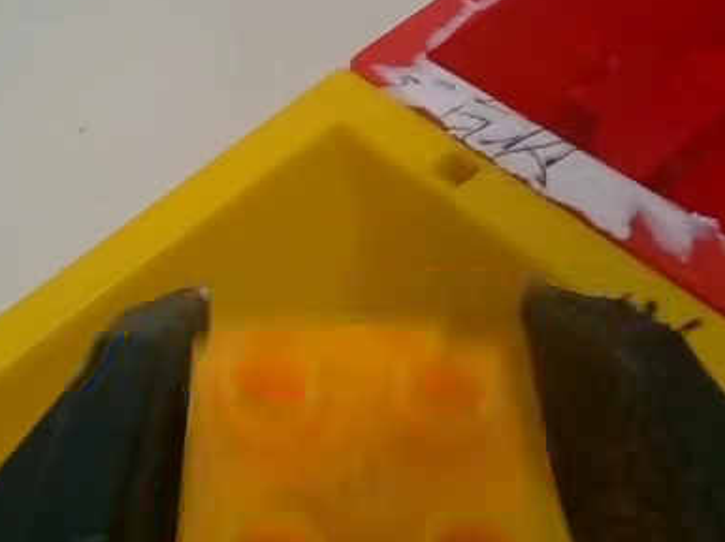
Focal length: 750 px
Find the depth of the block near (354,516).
9.7 cm
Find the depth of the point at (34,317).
11.6 cm
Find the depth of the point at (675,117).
18.6 cm
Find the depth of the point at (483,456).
10.0 cm
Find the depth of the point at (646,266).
11.2 cm
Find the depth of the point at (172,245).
12.3 cm
